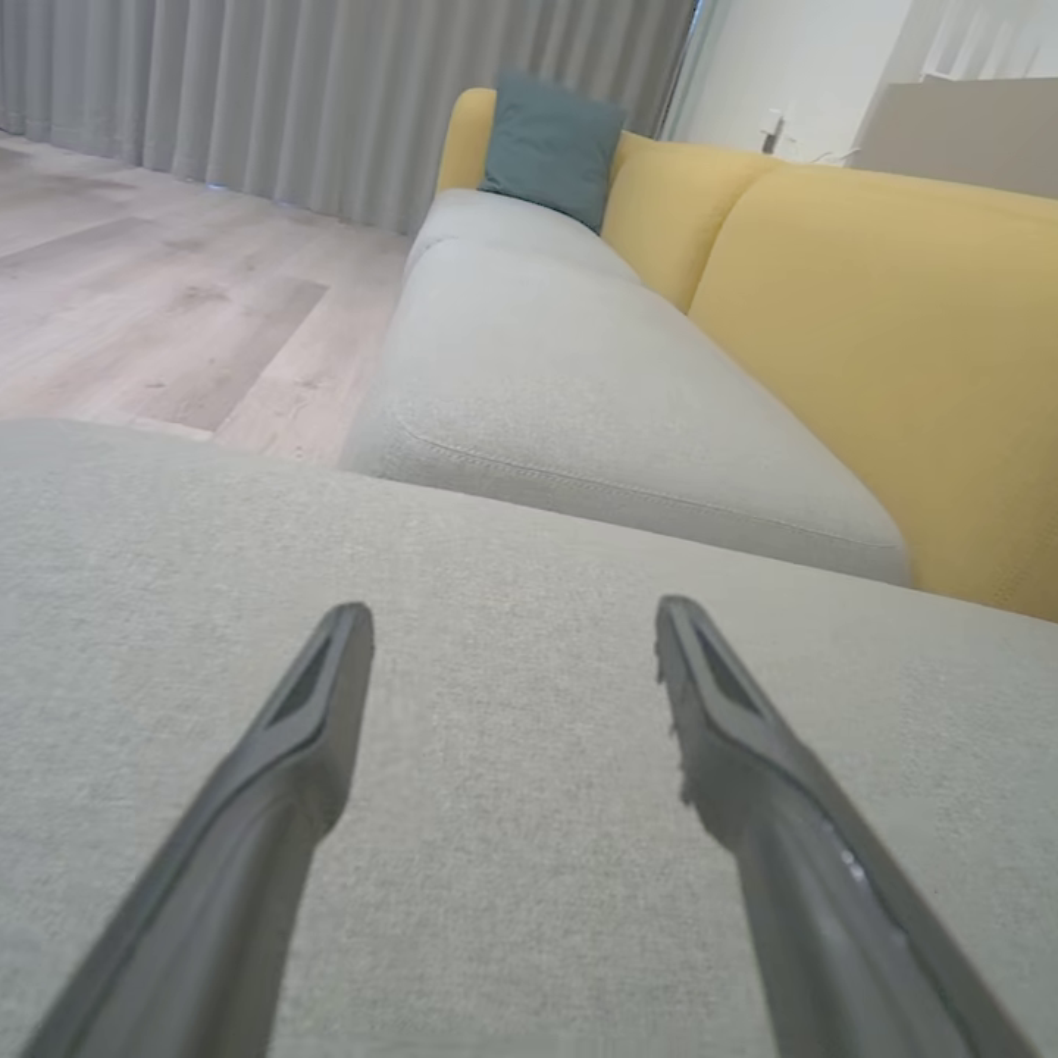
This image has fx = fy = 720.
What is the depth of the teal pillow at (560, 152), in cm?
254.6
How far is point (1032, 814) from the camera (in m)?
0.30
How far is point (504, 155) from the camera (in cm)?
249.1
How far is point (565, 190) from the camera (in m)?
2.51
